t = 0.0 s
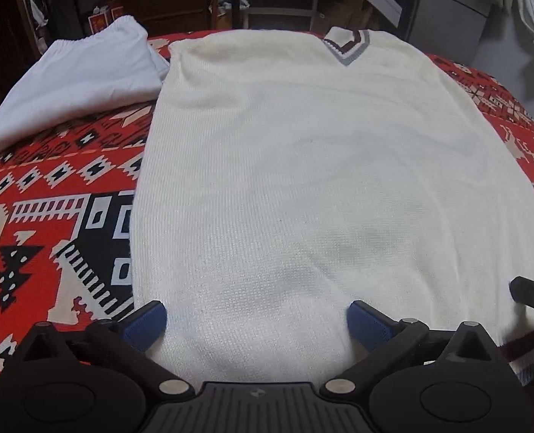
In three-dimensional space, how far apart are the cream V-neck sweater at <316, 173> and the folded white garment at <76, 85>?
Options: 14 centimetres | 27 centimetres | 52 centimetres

27 centimetres

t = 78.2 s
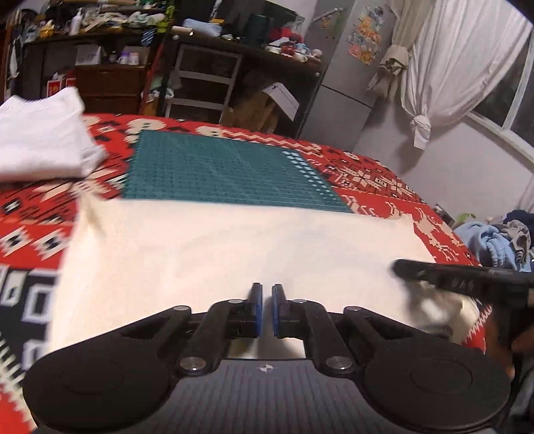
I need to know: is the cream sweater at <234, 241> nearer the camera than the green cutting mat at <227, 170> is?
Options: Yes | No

Yes

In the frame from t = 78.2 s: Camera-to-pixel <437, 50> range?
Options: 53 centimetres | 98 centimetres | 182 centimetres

98 centimetres

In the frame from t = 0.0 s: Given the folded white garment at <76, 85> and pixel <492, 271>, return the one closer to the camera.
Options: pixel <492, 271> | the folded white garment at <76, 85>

pixel <492, 271>

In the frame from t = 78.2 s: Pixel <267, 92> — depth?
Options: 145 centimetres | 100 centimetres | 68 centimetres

145 centimetres

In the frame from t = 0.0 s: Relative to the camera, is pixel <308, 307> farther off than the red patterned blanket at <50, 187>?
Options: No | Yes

No

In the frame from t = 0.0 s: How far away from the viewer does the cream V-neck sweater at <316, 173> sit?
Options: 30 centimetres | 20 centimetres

20 centimetres

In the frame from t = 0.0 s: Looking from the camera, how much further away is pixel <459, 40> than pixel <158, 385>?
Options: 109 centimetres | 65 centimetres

109 centimetres

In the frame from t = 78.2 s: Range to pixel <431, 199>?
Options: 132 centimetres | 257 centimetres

132 centimetres

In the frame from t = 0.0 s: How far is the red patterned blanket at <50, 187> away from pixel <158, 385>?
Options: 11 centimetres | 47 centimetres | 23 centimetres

23 centimetres

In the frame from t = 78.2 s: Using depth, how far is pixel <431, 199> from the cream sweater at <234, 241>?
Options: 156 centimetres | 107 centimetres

156 centimetres

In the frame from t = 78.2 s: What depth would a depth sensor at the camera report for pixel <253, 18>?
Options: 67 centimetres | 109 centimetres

109 centimetres

